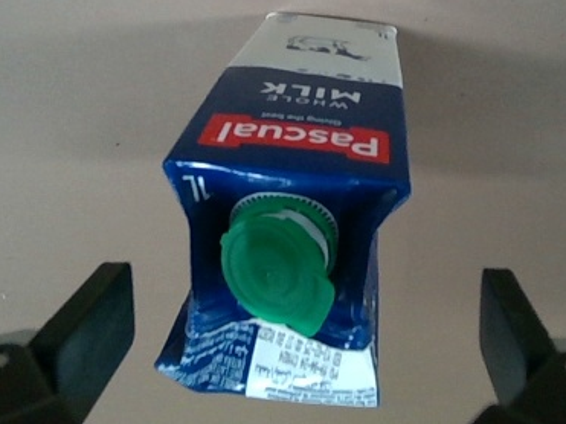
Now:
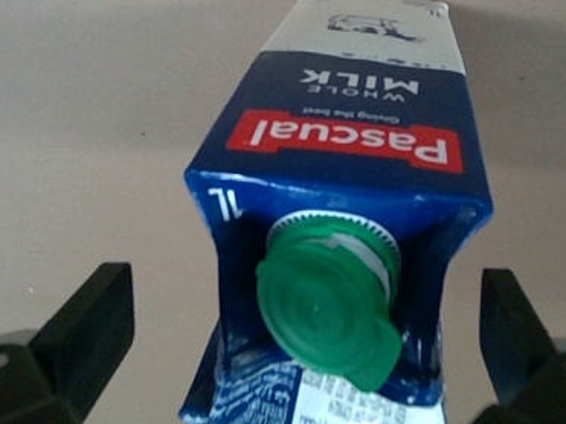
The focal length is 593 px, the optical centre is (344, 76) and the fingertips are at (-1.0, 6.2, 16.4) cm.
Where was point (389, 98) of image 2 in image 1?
[335, 105]
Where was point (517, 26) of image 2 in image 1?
[457, 48]
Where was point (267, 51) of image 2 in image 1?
[233, 66]
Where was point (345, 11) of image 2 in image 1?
[303, 33]
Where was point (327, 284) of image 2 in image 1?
[277, 250]
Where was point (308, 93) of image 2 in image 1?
[267, 101]
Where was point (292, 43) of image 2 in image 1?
[255, 60]
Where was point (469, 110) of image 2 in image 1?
[401, 116]
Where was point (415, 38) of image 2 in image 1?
[362, 57]
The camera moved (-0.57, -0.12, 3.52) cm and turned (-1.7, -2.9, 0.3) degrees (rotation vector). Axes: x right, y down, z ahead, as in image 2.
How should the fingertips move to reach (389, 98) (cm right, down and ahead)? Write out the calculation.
Match in image 1: (335, 105)
Lens distortion: small
With the camera's turn undone = (335, 105) rotated by (1.7, 2.9, -0.3) degrees = (365, 87)
Shift in x = 365 - 389 = -24 px
Pixels from centre = 365 - 344 = 21 px
Depth = (focal length · move right - pixels from centre · move ahead) / shift = (593 · (-0.57) - 21 · 3.52) / (-24) = (-338.01 - 73.92) / (-24) = -411.93 / (-24) = 17.2 cm
Right of the camera = (x - centre x) · depth / focal length = (389 - 344) · 17.2 / 593 = 1.3 cm
Down from the camera = (y - centre y) · depth / focal length = (98 - 76) · 17.2 / 593 = 0.6 cm
From the fingertips = (right, down, depth) - fingertips = (1.3, 0.6, 17.2) - (-1.0, 6.2, 16.4) = (2.3, -5.6, 0.8) cm
Between the fingers? no
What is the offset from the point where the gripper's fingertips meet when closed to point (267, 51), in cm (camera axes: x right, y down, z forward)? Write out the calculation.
Match in image 1: (233, 66)
Lens distortion: small
With the camera's turn undone = (233, 66) rotated by (1.7, 2.9, -0.3) degrees = (264, 49)
Shift in x = 264 - 267 = -3 px, too small to triangulate
Depth ≈ 20.2 cm
Right of the camera = (x - centre x) · depth / focal length = (267 - 344) · 20.2 / 593 = -2.6 cm
Down from the camera = (y - centre y) · depth / focal length = (51 - 76) · 20.2 / 593 = -0.9 cm
From the fingertips = (right, down, depth) - fingertips = (-2.6, -0.9, 20.2) - (-1.0, 6.2, 16.4) = (-1.6, -7.1, 3.8) cm
Between the fingers? no
